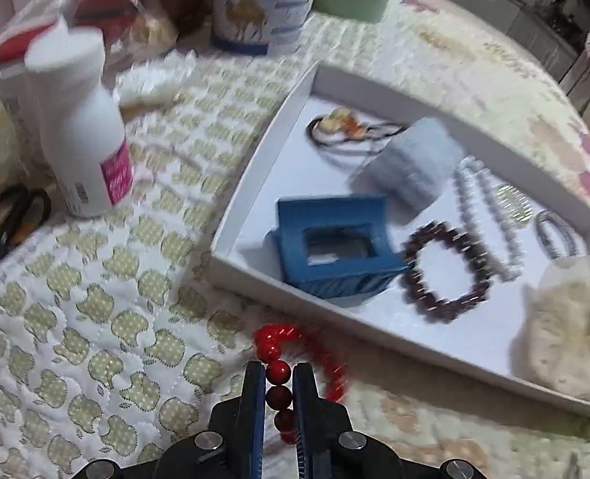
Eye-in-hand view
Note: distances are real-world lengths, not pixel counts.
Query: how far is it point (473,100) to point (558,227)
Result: 18.8 cm
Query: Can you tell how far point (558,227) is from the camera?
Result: 28.4 cm
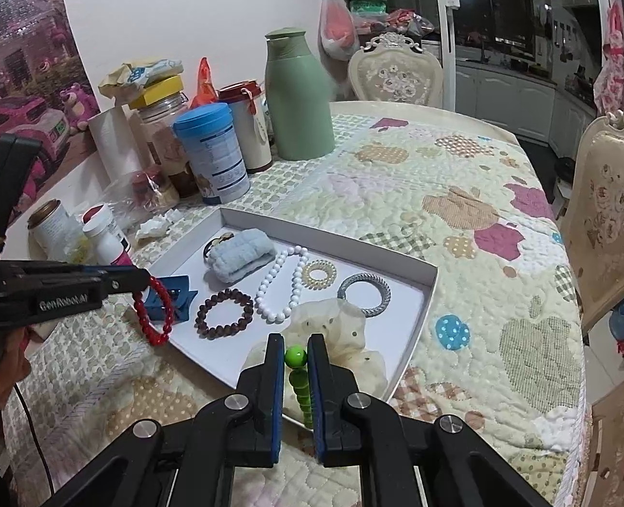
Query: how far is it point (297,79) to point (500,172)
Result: 44.8 cm
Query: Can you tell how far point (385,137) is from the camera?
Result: 66.9 cm
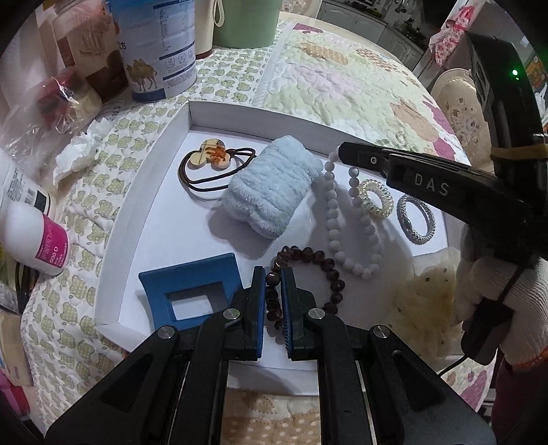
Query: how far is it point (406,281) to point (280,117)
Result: 18.5 cm
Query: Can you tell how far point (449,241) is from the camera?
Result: 19.8 cm
